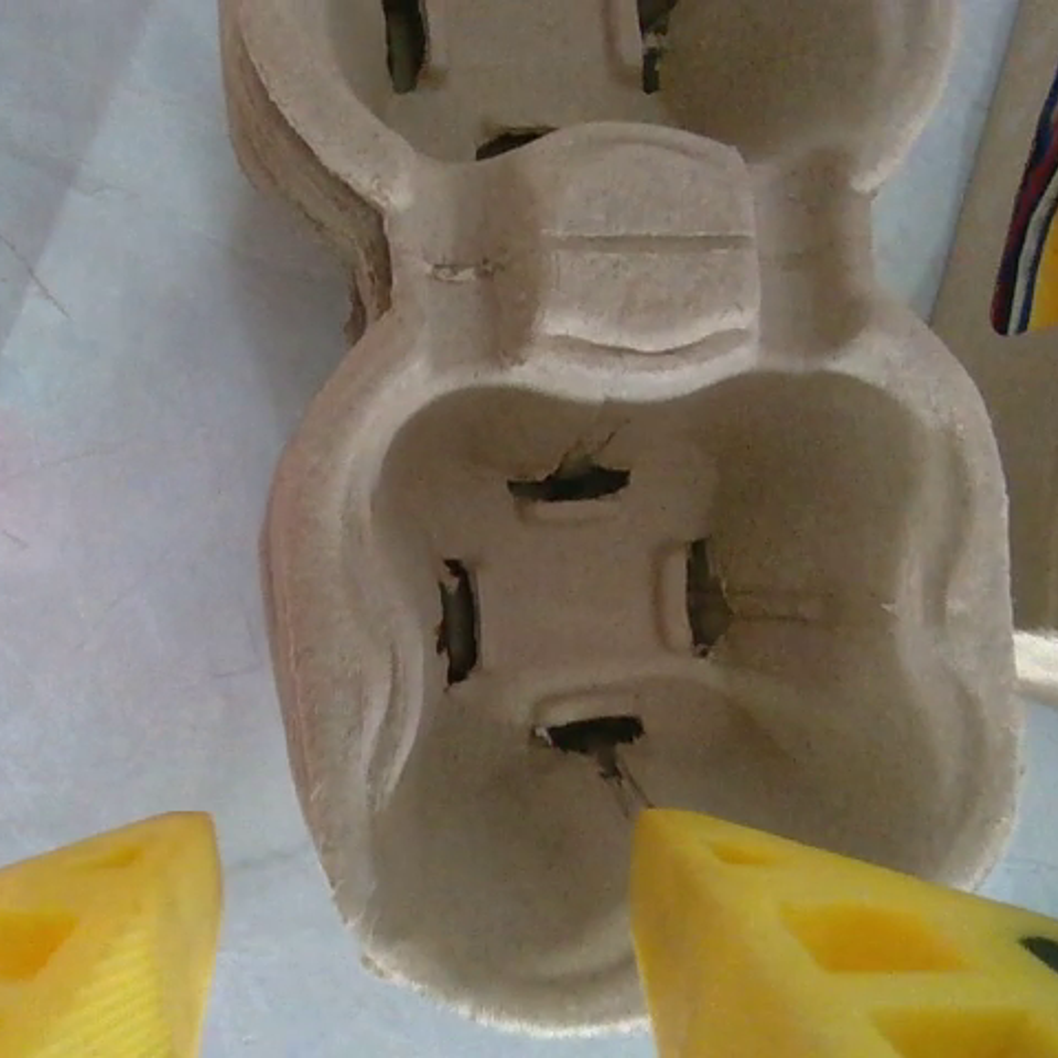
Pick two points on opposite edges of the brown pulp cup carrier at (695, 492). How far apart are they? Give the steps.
True span ≈ 10.5 cm
Edge pixels: (267, 527), (997, 469)
Apparent span = √((997 − 267)² + (527 − 469)²) = 732 px
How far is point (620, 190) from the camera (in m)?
0.116
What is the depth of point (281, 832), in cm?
17.6
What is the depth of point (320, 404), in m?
0.113
